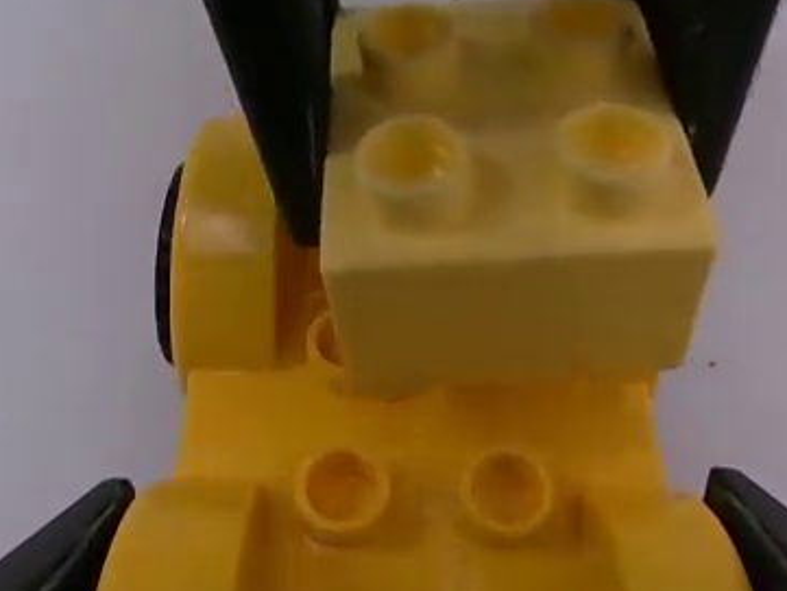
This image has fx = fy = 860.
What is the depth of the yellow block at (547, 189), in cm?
7.8
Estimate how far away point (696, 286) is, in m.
0.078
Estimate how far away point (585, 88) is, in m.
0.083
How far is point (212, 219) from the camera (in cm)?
9.9
